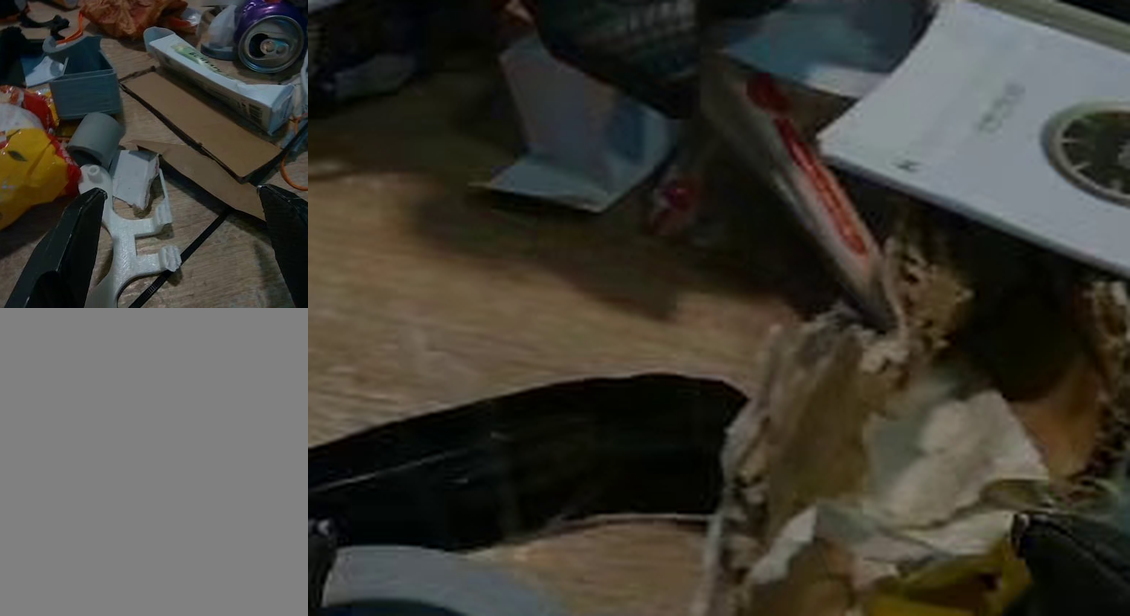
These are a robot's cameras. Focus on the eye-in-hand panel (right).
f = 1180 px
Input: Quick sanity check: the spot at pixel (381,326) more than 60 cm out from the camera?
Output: No
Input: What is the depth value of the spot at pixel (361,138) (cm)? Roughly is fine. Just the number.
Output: 30
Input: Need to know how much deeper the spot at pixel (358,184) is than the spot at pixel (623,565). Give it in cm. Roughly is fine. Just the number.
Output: 7
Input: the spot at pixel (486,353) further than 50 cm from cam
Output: No
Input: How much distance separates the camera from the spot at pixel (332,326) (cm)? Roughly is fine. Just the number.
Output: 25
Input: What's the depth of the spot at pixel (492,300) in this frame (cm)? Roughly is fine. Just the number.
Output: 26
